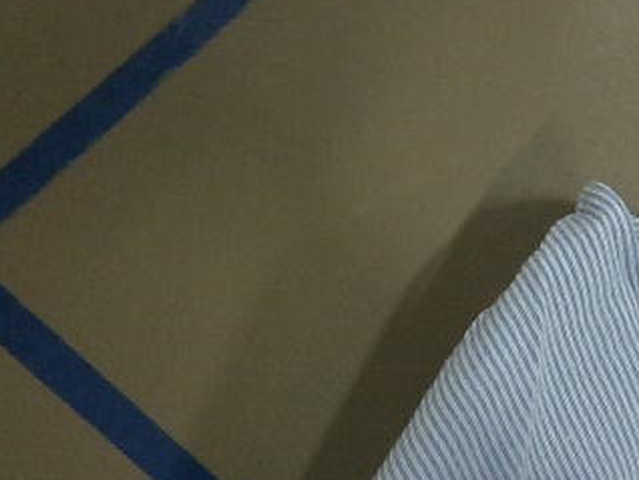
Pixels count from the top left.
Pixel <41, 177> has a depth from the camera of 0.239 meters.
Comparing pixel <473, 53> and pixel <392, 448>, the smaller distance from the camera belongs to pixel <392, 448>.
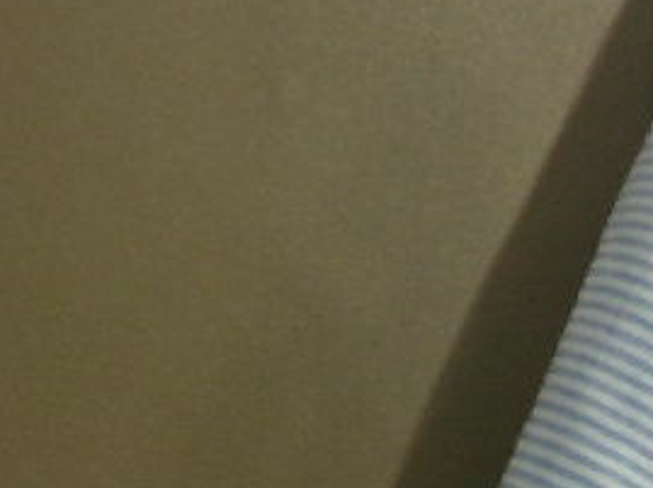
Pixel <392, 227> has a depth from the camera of 0.161 meters.
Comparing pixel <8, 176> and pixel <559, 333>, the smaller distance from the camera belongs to pixel <8, 176>.
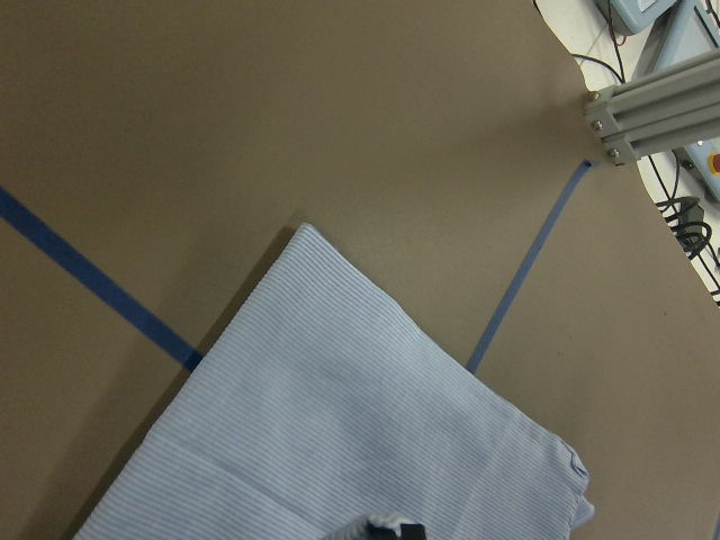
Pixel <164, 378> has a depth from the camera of 0.266 meters.
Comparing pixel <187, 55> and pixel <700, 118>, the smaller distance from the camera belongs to pixel <187, 55>.
